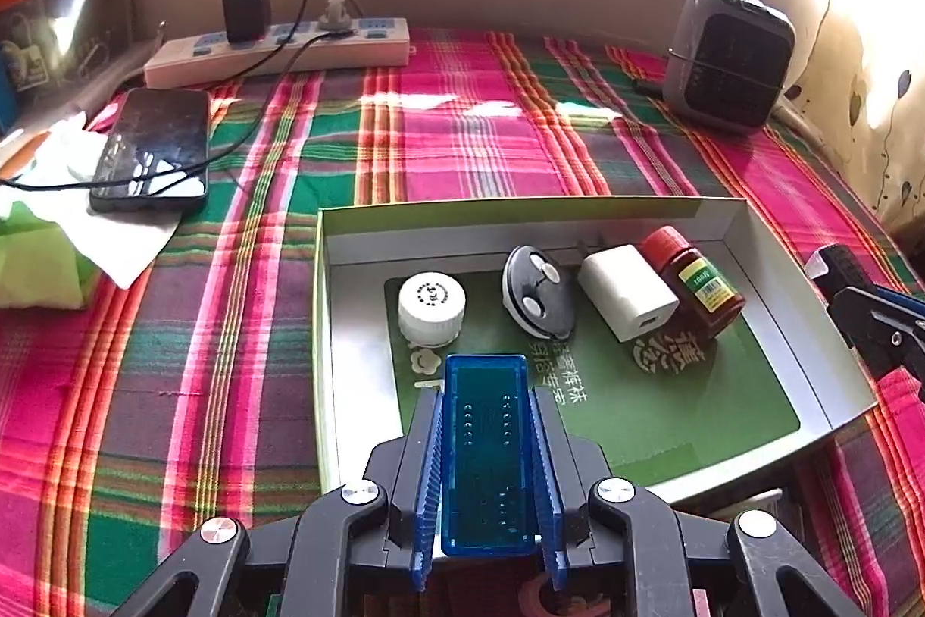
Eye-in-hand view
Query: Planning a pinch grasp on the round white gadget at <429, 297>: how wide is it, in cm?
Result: roughly 2.6 cm
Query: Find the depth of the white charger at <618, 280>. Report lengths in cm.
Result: Maybe 20.4 cm.
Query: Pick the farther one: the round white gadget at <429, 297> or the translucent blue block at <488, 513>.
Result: The round white gadget is more distant.
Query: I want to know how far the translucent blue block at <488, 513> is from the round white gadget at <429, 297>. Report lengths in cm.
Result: About 10.0 cm apart.
